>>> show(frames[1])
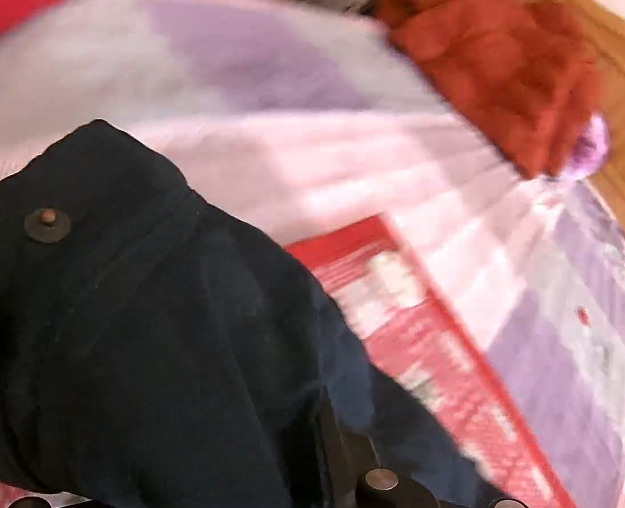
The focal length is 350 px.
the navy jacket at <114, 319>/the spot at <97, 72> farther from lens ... The spot at <97, 72>.
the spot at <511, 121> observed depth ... 64.4cm.
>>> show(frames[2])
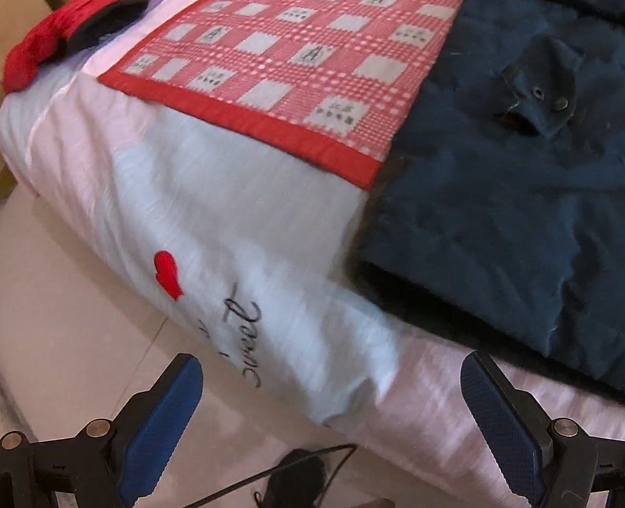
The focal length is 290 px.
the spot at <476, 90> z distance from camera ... 21.0cm.
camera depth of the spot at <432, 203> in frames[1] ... 37.7cm.
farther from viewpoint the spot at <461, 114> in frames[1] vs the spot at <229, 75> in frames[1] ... The spot at <461, 114> in frames[1].
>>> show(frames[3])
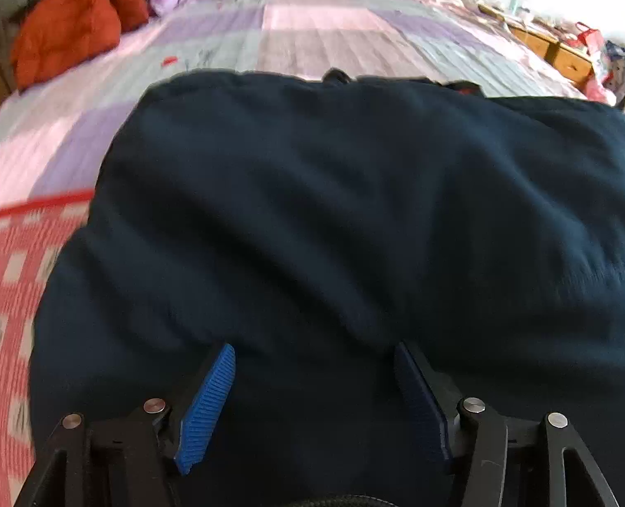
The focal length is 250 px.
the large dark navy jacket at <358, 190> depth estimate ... 12.4cm.
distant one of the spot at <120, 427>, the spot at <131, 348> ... The spot at <131, 348>.
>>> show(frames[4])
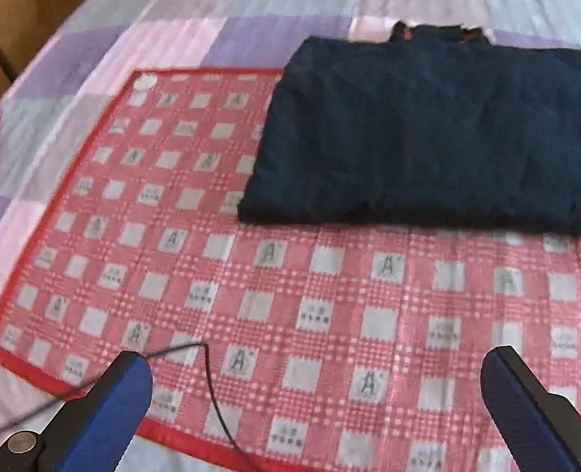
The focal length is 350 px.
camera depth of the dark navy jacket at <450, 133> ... 47.6cm.
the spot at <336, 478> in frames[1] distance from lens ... 7.3cm.
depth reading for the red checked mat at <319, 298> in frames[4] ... 45.8cm.
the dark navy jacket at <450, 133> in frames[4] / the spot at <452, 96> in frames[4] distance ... 6.9cm.
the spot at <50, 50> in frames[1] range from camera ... 20.7cm.
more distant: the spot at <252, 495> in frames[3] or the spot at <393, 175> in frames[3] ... The spot at <393, 175> in frames[3].
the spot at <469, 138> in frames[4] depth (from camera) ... 46.7cm.
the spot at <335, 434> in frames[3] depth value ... 10.0cm.
